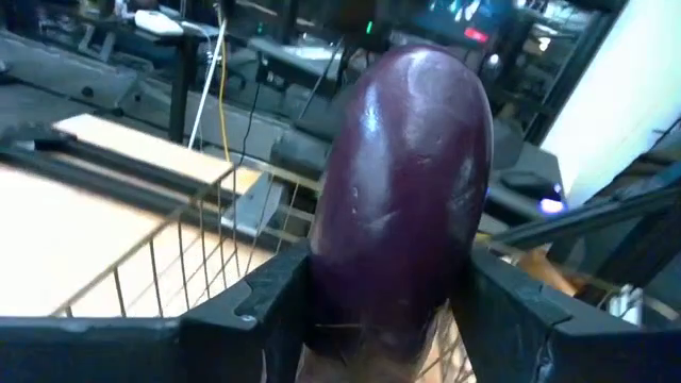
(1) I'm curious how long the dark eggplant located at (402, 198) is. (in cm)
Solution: ~7.5 cm.
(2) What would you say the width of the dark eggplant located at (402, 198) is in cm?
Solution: ~3.7 cm.
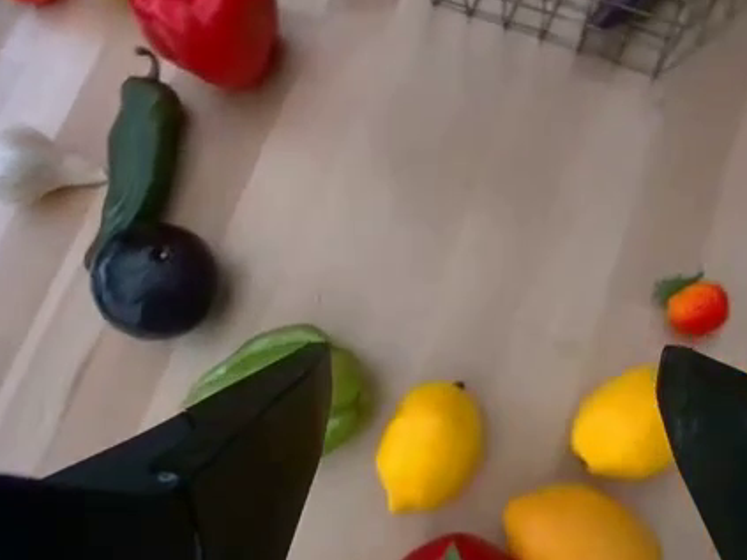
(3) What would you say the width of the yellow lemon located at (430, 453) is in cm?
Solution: ~5.2 cm.
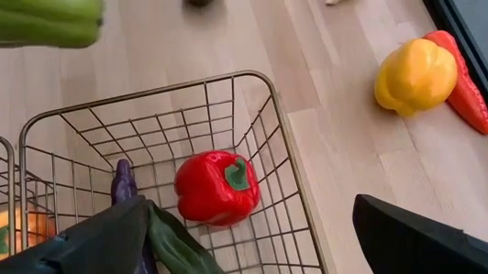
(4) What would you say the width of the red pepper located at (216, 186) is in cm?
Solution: ~8.3 cm.
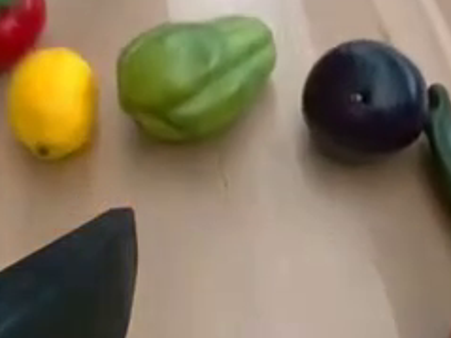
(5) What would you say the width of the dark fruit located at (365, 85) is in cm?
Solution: ~6.6 cm.
